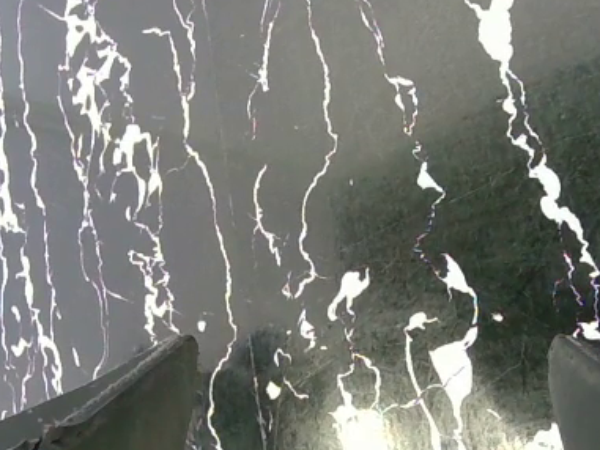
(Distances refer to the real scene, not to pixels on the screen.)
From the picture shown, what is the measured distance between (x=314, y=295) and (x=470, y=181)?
73mm

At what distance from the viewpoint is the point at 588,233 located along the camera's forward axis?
16.4cm

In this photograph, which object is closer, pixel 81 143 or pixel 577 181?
pixel 577 181

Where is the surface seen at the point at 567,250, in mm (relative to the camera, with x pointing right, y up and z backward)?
(76, -7, -167)

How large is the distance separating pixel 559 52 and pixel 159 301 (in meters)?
0.20

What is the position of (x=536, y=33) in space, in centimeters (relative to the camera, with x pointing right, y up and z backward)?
(7.0, 5.7, -18.0)

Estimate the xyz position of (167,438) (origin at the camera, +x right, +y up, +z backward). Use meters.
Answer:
(-0.028, -0.045, -0.131)

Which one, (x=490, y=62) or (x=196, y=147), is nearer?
(x=490, y=62)

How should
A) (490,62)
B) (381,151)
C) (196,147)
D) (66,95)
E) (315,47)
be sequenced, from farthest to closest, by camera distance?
1. (66,95)
2. (196,147)
3. (315,47)
4. (381,151)
5. (490,62)

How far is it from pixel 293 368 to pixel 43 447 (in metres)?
0.15

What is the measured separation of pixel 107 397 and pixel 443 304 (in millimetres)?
115

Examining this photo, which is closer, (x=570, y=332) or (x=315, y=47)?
(x=570, y=332)

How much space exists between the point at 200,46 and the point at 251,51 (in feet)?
0.11

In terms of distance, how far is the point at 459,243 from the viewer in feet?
0.63

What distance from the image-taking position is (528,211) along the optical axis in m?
0.18

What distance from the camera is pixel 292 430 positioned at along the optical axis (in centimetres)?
23.1

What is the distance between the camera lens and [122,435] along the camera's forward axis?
10.9cm

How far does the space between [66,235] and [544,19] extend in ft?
0.87

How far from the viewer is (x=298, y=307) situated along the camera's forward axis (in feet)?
0.77

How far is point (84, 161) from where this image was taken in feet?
1.12

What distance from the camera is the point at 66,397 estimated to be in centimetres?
10.9

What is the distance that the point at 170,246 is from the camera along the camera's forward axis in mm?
287

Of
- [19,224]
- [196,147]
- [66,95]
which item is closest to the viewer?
[196,147]
